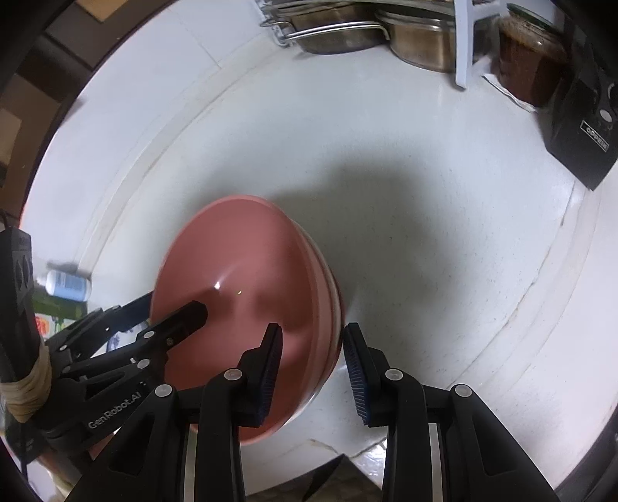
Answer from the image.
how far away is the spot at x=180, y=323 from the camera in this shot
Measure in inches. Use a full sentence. The range from the camera to the spot at x=180, y=323 is 5.0in.
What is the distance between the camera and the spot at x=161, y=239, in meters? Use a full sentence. The camera is separated from the spot at x=161, y=239 by 0.300m.
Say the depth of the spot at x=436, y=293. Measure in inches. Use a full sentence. The spot at x=436, y=293 sits 6.7in from the camera.
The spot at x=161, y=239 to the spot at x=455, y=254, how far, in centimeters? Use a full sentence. In the real scene, the spot at x=161, y=239 and the spot at x=455, y=254 are separated by 36.5cm, point to point.
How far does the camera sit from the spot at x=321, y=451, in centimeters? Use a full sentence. The spot at x=321, y=451 appears at a camera distance of 16.3cm.
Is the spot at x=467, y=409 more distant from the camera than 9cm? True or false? false
